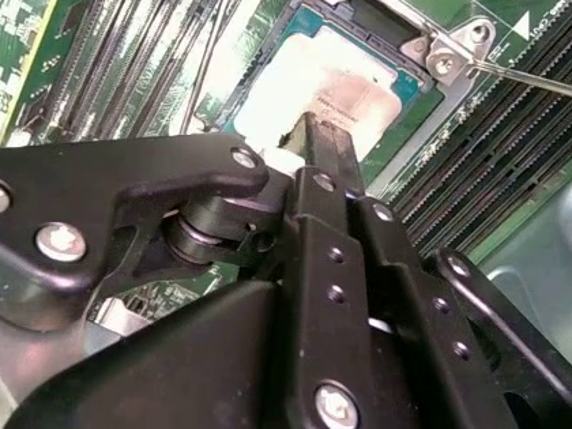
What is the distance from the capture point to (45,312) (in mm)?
69

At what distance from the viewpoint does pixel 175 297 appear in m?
0.239

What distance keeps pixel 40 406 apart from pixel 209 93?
0.133m

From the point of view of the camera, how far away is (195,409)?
65 millimetres

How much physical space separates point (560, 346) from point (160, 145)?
5.34 inches

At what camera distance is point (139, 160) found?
9.8 cm

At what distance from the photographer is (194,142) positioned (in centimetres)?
11.3

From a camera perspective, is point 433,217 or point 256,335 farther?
point 433,217

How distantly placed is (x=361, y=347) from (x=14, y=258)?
0.048 metres

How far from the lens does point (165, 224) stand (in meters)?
0.114

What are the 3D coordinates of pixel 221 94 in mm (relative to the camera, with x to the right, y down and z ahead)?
(-21, -39, 175)

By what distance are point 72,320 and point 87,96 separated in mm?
121

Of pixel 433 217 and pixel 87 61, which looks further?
pixel 433 217

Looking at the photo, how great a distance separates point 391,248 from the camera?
117 millimetres

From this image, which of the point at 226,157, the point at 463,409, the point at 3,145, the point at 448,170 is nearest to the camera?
the point at 463,409

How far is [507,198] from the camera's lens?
0.193 metres

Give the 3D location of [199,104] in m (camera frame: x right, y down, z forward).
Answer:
(-0.029, -0.037, 0.178)

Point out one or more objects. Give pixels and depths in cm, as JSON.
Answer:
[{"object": "cpu", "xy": [286, 79], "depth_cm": 16.6}]
